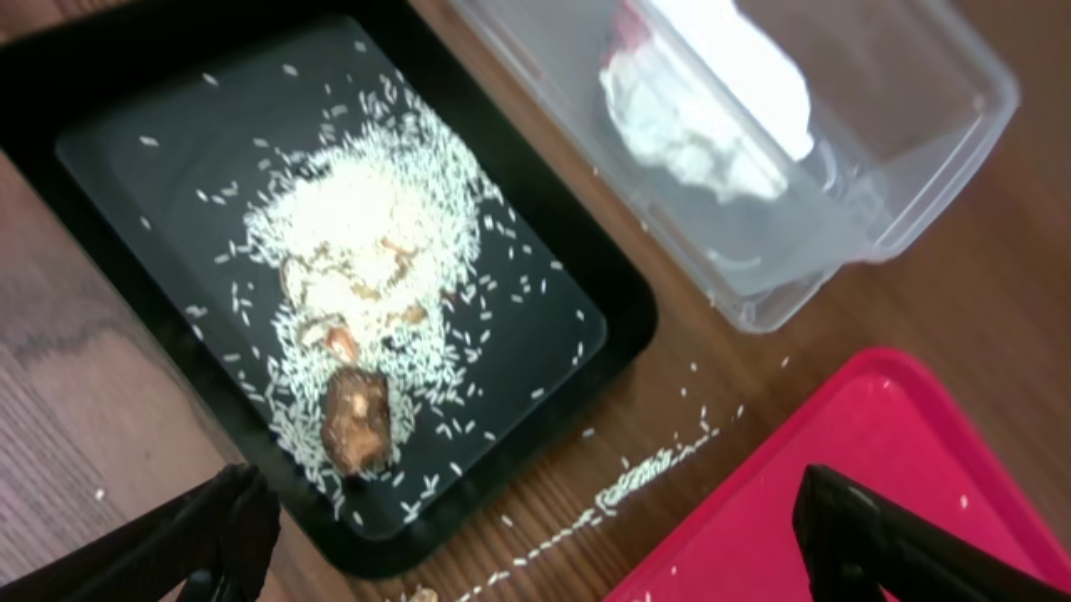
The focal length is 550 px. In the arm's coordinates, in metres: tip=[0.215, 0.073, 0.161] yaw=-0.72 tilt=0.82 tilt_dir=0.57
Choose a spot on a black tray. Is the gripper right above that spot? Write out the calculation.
Black tray: at (102, 77)
Going straight down, the gripper lands at: (426, 485)
Gap right in the image ≈ -0.165 m
Gap up in the image ≈ 0.179 m
Image right, in the arm's axes = (cos(yaw), sin(yaw)) = (cos(-0.72), sin(-0.72)) = (0.752, -0.659)
Image up, in the arm's axes = (-sin(yaw), cos(yaw)) = (0.659, 0.752)
Move = gap right × image right + gap up × image up = -0.165 × (0.752, -0.659) + 0.179 × (0.659, 0.752) = (-0.006, 0.243) m
Target = tip + move = (0.215, 0.073) + (-0.006, 0.243) = (0.209, 0.316) m
Distance to move = √((-0.006)² + 0.243²) = 0.243 m
Lined up (within 0.02 m)? 0.243 ≥ 0.02, so no
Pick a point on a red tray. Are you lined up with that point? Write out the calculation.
Red tray: at (879, 427)
Going straight down, the gripper lands at: (426, 485)
Gap right in the image ≈ 0.276 m
Gap up in the image ≈ 0.036 m
Image right, in the arm's axes = (cos(yaw), sin(yaw)) = (cos(-0.72), sin(-0.72)) = (0.752, -0.659)
Image up, in the arm's axes = (-sin(yaw), cos(yaw)) = (0.659, 0.752)
Move = gap right × image right + gap up × image up = 0.276 × (0.752, -0.659) + 0.036 × (0.659, 0.752) = (0.231, -0.155) m
Target = tip + move = (0.215, 0.073) + (0.231, -0.155) = (0.446, -0.082) m
Distance to move = √(0.231² + (-0.155)²) = 0.278 m
Lined up (within 0.02 m)? 0.278 ≥ 0.02, so no
